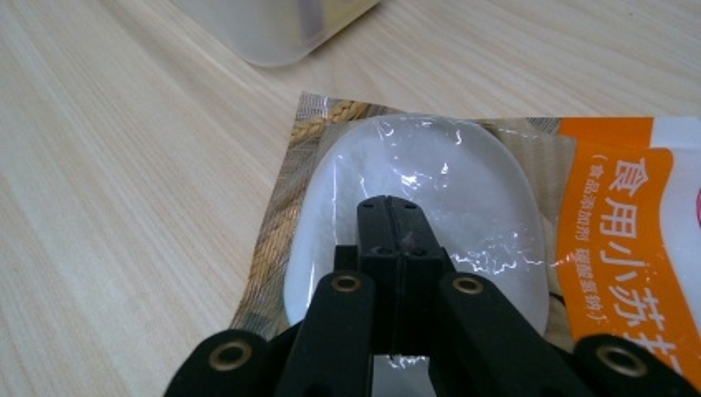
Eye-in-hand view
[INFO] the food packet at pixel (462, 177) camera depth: 12.2 cm.
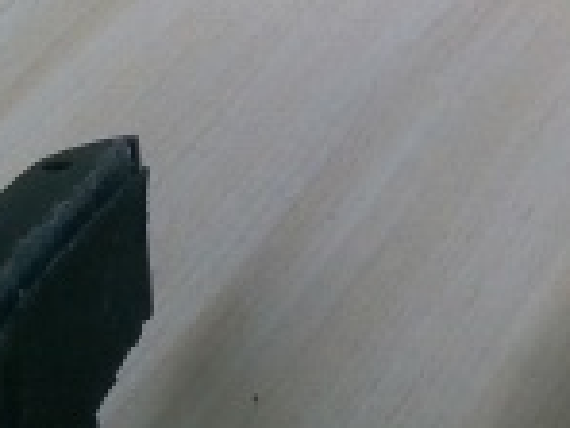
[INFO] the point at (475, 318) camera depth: 12.1 cm.
